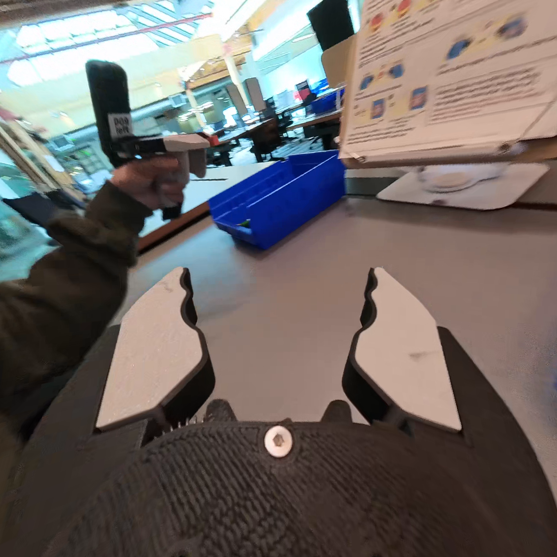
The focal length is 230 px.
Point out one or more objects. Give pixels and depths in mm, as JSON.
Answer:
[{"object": "red cube", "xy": [213, 140], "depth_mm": 303}]

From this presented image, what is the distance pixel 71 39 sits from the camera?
160.08 inches

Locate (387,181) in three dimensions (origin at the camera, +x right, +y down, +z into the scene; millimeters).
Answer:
(264, -236, 567)

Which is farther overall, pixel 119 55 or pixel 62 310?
pixel 119 55

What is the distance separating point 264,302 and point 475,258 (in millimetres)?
291

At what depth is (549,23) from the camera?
24.9 centimetres

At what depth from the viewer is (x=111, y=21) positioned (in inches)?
163.99

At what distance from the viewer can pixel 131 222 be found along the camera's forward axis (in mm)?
354

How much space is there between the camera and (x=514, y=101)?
10.83 inches

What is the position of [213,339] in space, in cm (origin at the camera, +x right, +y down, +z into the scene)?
(-9.5, 9.0, 34.3)

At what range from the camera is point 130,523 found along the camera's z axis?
0.040 m

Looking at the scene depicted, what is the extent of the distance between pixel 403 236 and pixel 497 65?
221mm

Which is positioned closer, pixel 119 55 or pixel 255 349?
pixel 255 349

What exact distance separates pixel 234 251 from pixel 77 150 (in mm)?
6643

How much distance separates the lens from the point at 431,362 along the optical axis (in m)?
0.072

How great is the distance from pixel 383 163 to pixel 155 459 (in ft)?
1.567

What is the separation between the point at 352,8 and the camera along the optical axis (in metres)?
4.833

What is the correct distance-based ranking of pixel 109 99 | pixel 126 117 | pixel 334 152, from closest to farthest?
pixel 109 99 < pixel 126 117 < pixel 334 152
